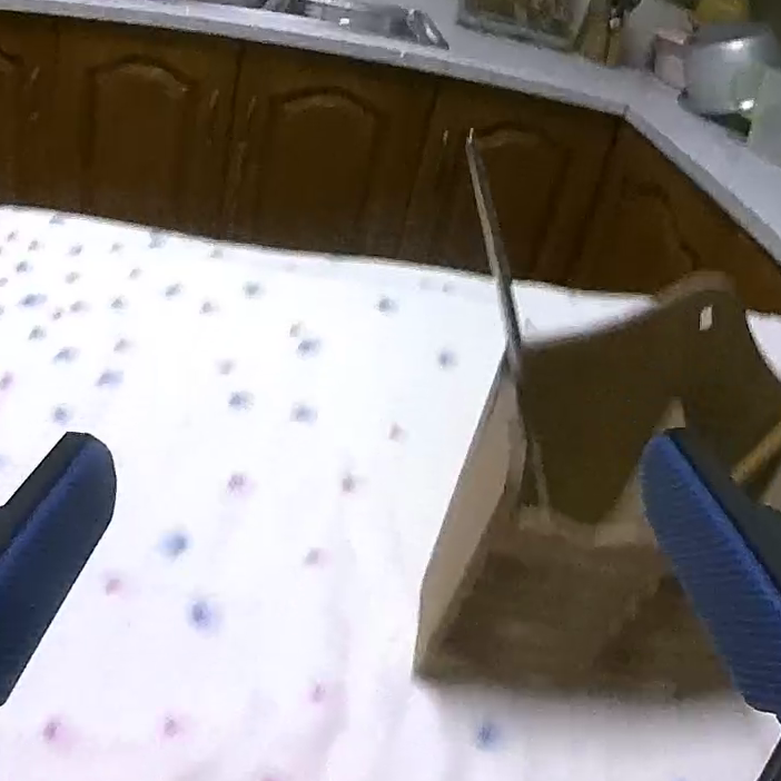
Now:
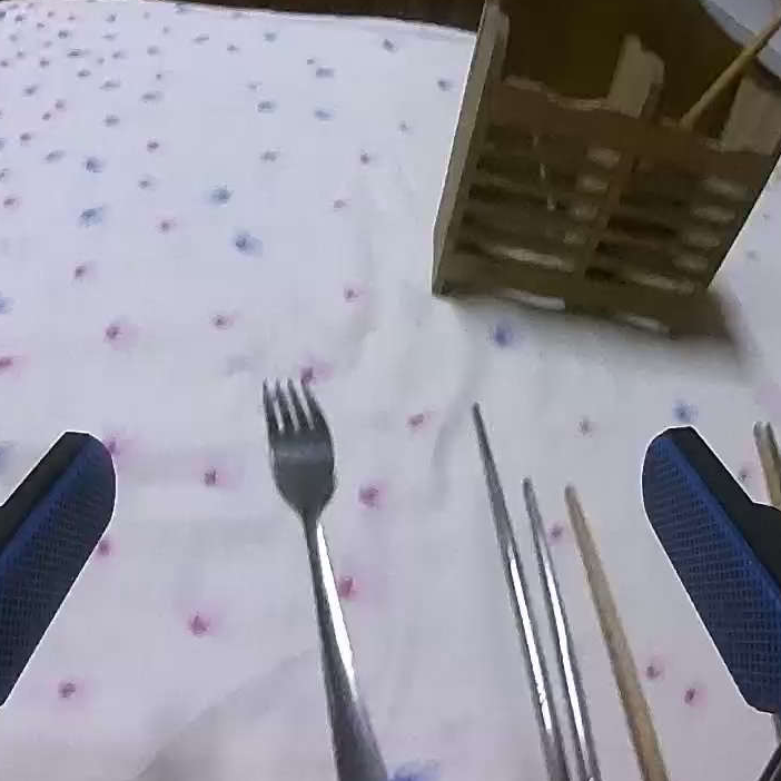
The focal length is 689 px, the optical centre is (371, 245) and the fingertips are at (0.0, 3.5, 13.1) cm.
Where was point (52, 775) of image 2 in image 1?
out of view
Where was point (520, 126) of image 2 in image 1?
[528, 562]
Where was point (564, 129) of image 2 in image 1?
[581, 563]
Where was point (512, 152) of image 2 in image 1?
[516, 585]
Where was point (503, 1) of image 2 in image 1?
[522, 381]
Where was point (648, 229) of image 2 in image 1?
[667, 608]
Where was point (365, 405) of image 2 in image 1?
out of view
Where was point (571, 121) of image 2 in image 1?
[590, 557]
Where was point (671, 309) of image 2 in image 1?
[681, 668]
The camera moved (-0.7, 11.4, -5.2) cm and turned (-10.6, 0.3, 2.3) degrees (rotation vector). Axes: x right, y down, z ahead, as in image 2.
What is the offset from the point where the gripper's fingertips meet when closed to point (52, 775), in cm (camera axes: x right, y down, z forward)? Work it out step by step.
Same point in image 1: out of view, so can't triangulate
Depth by eye ≈ 13.7 cm
Right of the camera ≈ -9.1 cm
Down from the camera ≈ 15.2 cm
Offset = (right, down, depth) - fingertips = (-9.1, 15.2, 13.7) - (0.0, 3.5, 13.1) = (-9.1, 11.7, 0.6) cm
Is that point where the fingertips would close? no
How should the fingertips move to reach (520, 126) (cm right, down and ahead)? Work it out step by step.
Same point in image 1: (528, 562)
Lens distortion: too large to triangulate
Depth by eye ≈ 28.1 cm
Right of the camera ≈ 6.2 cm
Down from the camera ≈ -5.0 cm
Offset = (right, down, depth) - fingertips = (6.2, -5.0, 28.1) - (0.0, 3.5, 13.1) = (6.2, -8.5, 15.0) cm
Is that point where the fingertips would close? no
